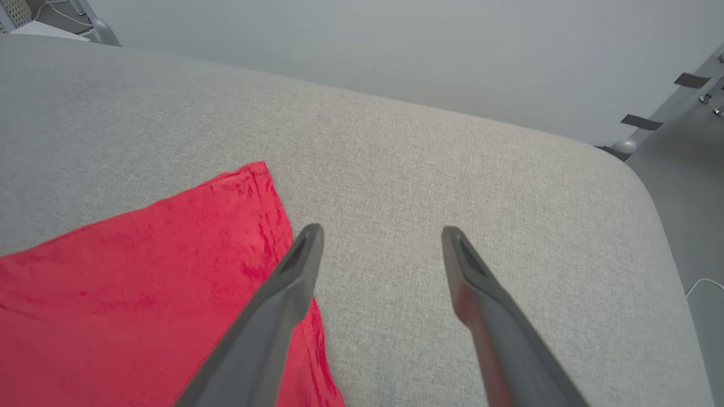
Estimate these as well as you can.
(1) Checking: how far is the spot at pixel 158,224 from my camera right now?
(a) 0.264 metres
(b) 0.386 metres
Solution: (a) 0.264 metres
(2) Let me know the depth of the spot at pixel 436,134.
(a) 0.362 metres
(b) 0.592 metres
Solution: (a) 0.362 metres
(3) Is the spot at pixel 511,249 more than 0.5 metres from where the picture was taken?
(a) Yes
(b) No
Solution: (b) No
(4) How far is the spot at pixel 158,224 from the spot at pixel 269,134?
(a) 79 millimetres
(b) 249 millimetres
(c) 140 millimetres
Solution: (c) 140 millimetres
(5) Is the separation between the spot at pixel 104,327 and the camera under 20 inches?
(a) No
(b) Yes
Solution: (b) Yes
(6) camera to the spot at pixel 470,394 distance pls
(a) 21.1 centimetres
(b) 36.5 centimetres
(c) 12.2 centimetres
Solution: (a) 21.1 centimetres
